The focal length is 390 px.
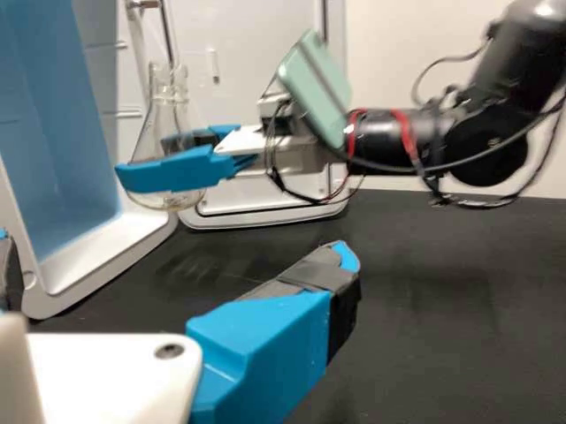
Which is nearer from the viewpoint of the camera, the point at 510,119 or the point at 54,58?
the point at 510,119

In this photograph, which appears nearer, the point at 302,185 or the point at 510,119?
the point at 510,119

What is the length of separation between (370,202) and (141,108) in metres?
0.385

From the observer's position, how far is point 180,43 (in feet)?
1.671

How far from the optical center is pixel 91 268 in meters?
0.461

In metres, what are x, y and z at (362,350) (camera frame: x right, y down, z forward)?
(0.071, 0.119, 0.347)

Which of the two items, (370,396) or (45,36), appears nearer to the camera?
(370,396)

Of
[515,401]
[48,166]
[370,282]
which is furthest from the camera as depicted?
[48,166]

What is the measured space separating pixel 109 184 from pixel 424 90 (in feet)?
1.688

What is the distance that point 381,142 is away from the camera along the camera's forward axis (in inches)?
13.69

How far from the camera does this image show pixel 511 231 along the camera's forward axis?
1.756 feet

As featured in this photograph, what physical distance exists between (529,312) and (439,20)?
1.451 feet

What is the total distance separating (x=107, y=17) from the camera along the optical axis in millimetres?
495

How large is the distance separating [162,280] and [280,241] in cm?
16.7

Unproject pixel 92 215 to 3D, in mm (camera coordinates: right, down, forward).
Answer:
(-282, 4, 596)

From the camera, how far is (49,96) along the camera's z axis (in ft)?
1.836

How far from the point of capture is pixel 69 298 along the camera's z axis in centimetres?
43.2

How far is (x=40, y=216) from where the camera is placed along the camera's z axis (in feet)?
1.865

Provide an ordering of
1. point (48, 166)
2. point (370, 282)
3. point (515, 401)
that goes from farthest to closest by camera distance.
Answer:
point (48, 166)
point (370, 282)
point (515, 401)

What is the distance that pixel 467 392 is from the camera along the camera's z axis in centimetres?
30.0

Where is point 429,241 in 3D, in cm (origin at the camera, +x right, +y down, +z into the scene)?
(19.6, 3.7, 52.4)

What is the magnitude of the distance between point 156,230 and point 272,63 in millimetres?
279

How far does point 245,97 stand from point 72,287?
0.315 meters
